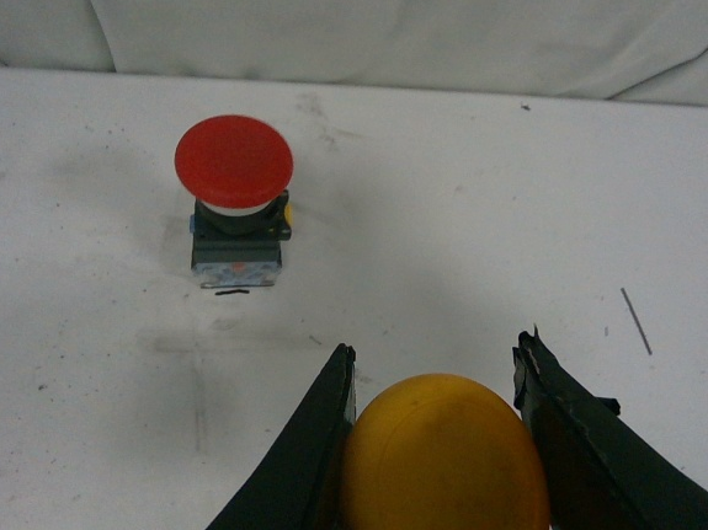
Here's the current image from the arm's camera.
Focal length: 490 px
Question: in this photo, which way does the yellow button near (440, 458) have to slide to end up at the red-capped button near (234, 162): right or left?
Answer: left

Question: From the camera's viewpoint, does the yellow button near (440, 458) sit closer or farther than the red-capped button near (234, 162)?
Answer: closer

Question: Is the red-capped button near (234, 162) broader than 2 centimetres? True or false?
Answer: true

